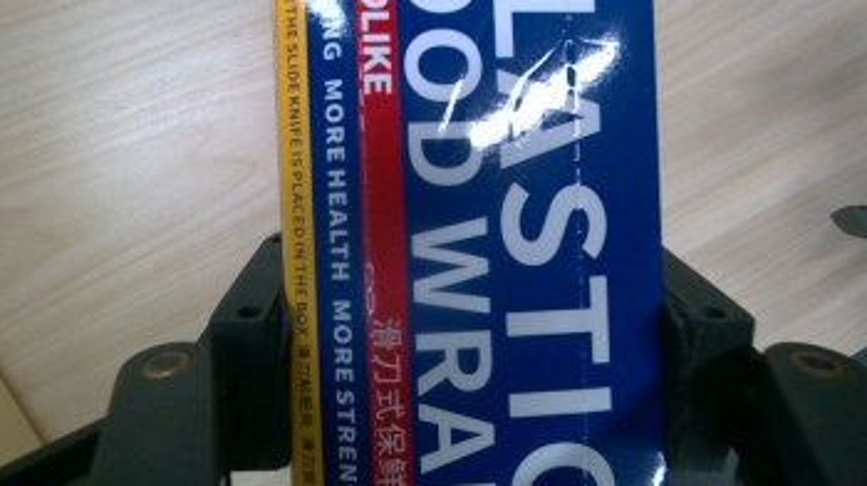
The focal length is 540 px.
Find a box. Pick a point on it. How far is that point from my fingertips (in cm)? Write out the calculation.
Where the fingertips would meet: pixel (447, 266), depth ≈ 11.4 cm
Box: pixel (464, 40), depth ≈ 7.7 cm
Ahead = object depth − fingertip depth = 7.7 − 11.4 = -3.7 cm
Right of the fingertips ≈ -0.1 cm
Down from the fingertips ≈ -3.5 cm
Total distance = √(ahead² + right² + down²) = √((-3.7)² + (-0.1)² + (-3.5)²) = 5.1 cm
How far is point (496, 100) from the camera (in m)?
0.08
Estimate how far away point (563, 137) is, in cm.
7.7
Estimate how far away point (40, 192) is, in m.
0.21
